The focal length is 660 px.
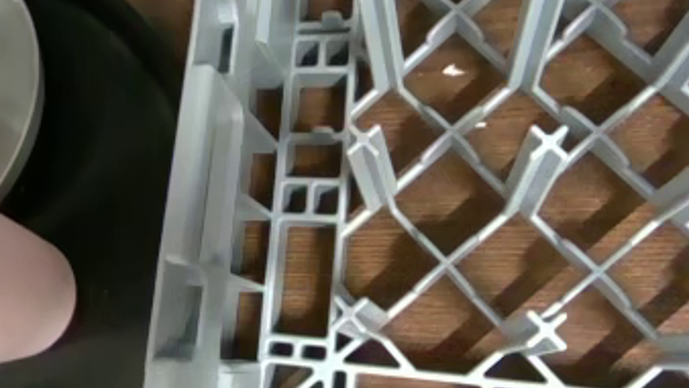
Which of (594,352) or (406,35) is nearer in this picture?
(594,352)

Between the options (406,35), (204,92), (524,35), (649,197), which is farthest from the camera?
(406,35)

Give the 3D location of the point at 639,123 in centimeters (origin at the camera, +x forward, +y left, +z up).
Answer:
(29.6, -11.9, 2.9)

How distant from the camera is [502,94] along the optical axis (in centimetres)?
29.0

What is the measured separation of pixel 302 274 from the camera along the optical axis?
0.973 feet

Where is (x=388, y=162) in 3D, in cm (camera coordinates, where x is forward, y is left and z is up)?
(23.7, -1.4, 1.1)

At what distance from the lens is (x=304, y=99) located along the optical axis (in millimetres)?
314

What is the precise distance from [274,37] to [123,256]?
126mm

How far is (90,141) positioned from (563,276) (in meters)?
0.229

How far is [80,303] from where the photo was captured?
12.04 inches

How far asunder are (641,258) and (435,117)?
0.098 meters

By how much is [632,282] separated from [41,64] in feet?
0.930

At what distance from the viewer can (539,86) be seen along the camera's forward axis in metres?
0.290

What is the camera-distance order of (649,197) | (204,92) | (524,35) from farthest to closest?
(649,197) → (524,35) → (204,92)

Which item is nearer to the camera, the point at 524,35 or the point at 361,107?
the point at 524,35

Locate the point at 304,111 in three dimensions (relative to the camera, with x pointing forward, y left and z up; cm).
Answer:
(31.2, 1.9, 3.9)

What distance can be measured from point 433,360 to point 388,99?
0.379 feet

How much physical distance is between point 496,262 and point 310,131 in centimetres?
9.6

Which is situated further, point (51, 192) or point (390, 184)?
point (51, 192)

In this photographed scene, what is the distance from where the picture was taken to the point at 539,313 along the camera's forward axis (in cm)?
28.3

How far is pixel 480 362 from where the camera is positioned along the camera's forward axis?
0.281 m

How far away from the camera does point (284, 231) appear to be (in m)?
0.292

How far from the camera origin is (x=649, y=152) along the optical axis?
292 mm
